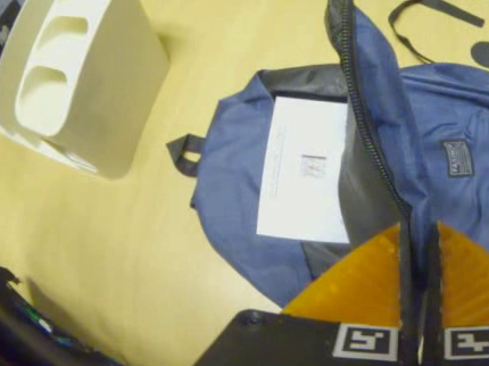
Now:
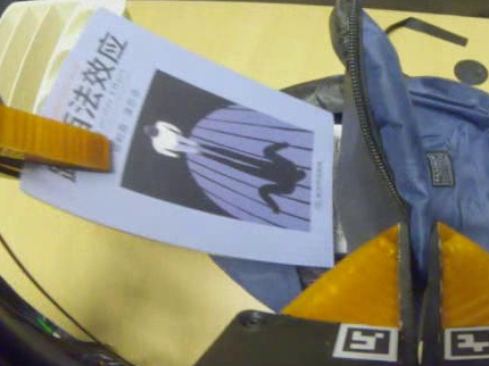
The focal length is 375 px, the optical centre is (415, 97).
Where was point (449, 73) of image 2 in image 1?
[466, 55]
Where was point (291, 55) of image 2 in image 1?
[298, 33]
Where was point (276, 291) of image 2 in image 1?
[281, 284]
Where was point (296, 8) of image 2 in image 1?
out of view
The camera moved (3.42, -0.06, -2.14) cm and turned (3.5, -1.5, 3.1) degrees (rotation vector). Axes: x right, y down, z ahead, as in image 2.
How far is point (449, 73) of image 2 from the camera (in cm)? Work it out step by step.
Match in image 1: (466, 55)
Lens distortion: too large to triangulate
Depth ≈ 58.5 cm
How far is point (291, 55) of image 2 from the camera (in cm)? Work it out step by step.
Match in image 1: (298, 33)
Lens distortion: too large to triangulate
Depth ≈ 58.8 cm
